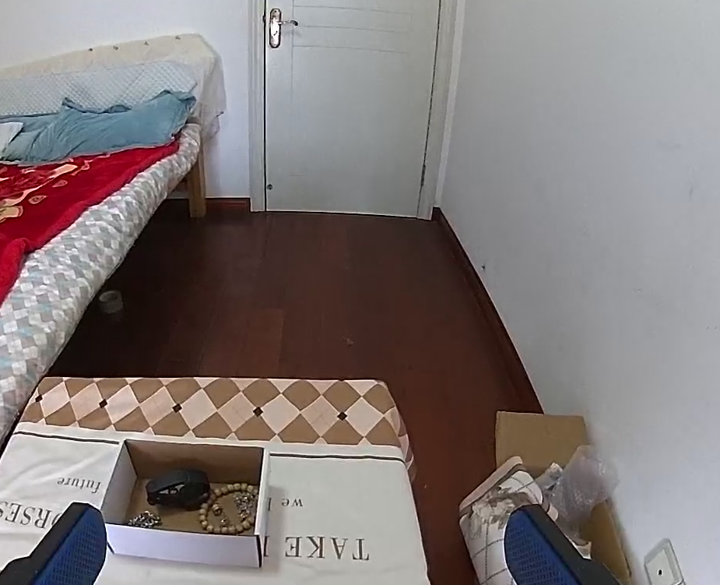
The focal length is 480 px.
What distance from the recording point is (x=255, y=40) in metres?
1.99

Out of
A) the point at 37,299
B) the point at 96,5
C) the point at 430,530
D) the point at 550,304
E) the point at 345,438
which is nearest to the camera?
the point at 345,438

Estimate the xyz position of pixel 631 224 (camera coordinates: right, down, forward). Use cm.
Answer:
(57.6, -16.3, 89.9)

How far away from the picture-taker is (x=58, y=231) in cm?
105.7

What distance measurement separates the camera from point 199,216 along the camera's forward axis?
2364 mm

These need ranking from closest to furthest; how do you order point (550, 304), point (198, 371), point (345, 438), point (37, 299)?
point (345, 438), point (37, 299), point (550, 304), point (198, 371)

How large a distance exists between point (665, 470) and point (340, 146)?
2012mm

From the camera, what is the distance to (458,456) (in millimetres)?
1205

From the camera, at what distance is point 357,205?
97.97 inches

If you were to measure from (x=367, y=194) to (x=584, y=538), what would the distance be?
1.96 meters

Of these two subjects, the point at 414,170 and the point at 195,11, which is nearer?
the point at 195,11

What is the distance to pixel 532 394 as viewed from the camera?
133.1 centimetres

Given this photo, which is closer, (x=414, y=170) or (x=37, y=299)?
(x=37, y=299)

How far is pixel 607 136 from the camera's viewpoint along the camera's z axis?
3.221 feet

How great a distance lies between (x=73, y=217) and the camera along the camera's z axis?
1.13 metres

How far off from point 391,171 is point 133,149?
125.0 centimetres

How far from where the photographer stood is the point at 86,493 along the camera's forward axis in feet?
1.62

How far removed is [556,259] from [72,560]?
1.33 meters

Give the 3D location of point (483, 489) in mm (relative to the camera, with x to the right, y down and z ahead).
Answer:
(263, 392, 904)

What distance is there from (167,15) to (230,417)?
2.05 m

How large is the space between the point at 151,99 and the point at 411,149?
1261mm

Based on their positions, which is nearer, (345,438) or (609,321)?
(345,438)

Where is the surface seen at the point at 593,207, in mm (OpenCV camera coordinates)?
(563, -221, 1054)
